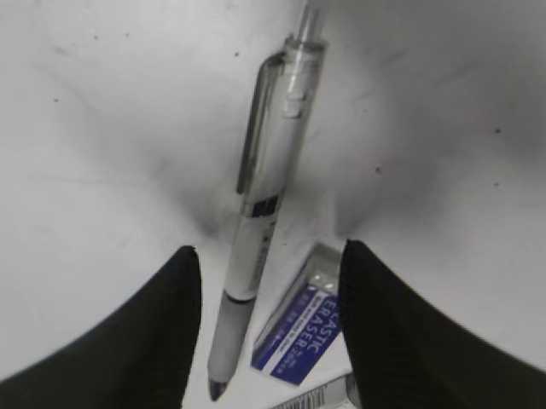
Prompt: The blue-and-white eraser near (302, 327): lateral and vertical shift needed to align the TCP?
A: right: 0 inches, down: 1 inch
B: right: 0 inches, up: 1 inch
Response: A

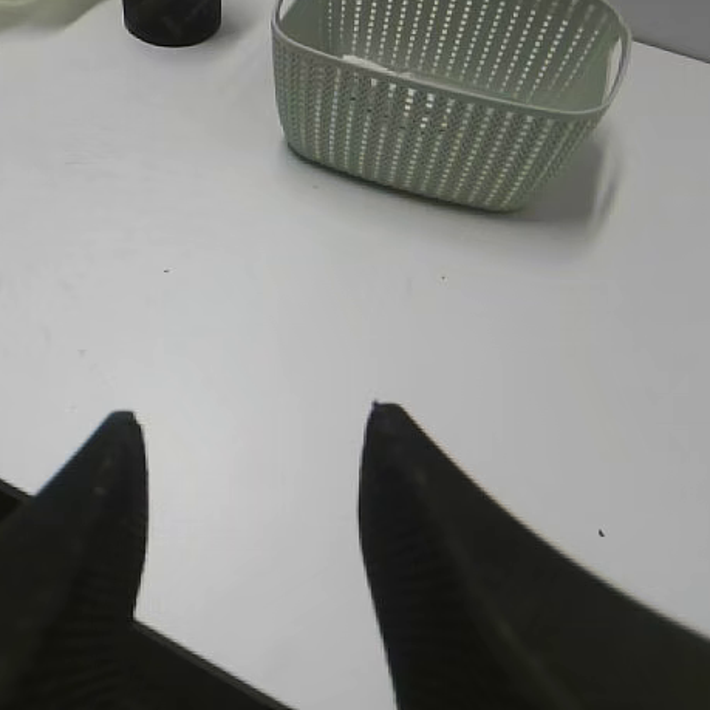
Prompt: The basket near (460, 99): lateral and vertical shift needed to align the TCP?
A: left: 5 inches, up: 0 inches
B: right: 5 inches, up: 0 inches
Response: B

